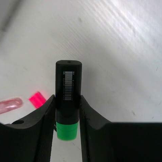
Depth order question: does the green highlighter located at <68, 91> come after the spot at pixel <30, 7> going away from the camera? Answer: nope
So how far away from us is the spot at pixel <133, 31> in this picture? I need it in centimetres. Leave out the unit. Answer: 19.7
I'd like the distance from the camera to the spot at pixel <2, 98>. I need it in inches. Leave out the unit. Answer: 11.2
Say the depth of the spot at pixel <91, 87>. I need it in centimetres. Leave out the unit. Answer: 23.6
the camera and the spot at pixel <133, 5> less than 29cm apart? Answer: yep
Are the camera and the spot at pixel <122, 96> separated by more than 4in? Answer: yep
